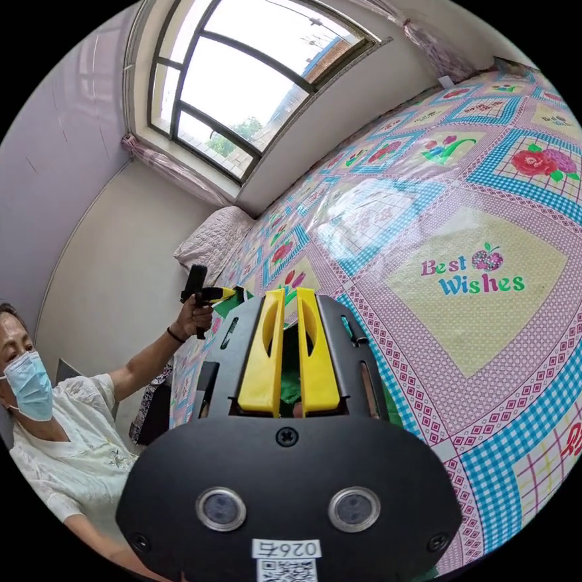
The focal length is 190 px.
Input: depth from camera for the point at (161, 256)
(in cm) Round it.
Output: 244 centimetres
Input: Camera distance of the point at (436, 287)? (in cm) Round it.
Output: 22 centimetres
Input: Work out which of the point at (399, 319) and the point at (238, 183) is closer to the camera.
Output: the point at (399, 319)
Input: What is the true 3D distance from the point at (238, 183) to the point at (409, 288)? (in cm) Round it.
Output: 310 centimetres
